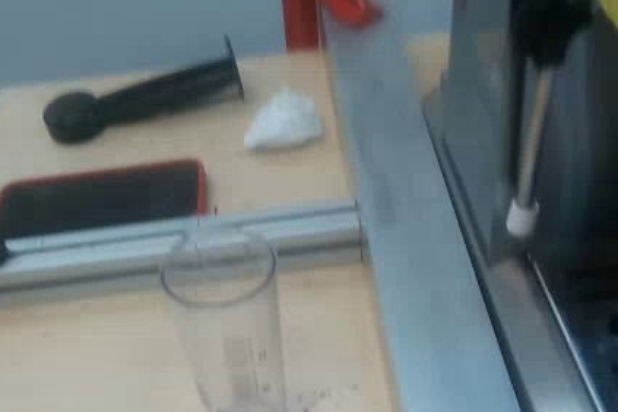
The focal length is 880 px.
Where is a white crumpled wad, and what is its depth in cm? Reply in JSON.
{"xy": [284, 117], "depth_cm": 64.6}
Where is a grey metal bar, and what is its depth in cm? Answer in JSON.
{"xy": [420, 271], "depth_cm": 46.2}
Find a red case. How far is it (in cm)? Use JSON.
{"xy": [98, 197], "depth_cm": 61.1}
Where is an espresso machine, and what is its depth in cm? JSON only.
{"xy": [611, 183], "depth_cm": 43.4}
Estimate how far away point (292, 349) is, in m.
0.508
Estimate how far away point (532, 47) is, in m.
0.369
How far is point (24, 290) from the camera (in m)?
0.560
